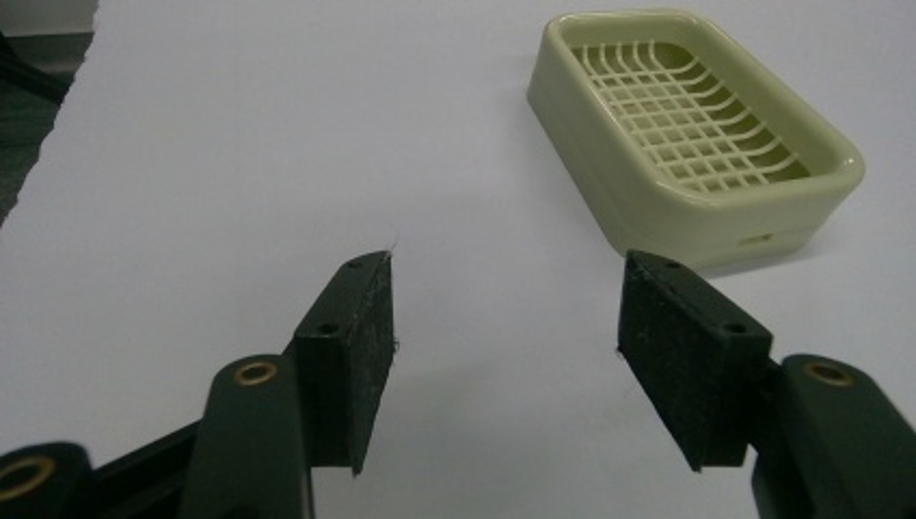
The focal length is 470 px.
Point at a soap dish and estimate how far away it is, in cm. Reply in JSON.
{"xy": [692, 130], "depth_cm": 19.2}
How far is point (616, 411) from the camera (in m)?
0.14
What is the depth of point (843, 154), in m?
0.16
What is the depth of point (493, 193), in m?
0.18
